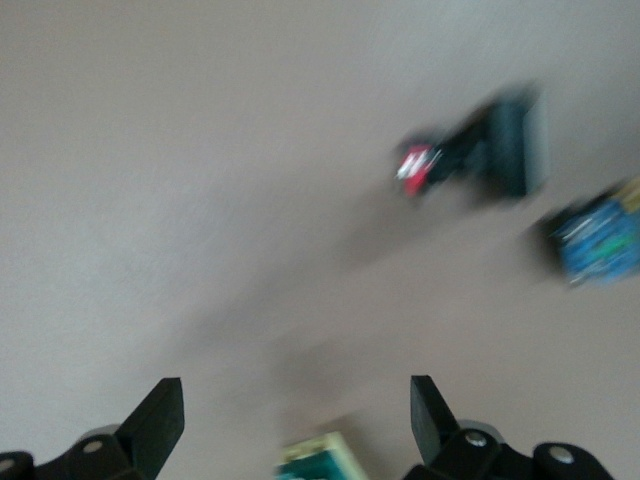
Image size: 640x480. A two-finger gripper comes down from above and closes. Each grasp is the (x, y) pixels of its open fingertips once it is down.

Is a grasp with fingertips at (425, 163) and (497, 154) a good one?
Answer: No

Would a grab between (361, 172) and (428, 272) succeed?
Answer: No

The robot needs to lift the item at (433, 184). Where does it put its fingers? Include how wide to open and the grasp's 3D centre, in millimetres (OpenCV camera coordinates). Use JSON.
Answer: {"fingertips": [[436, 109], [516, 213]], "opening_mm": 69, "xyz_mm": [79, -40, 198]}

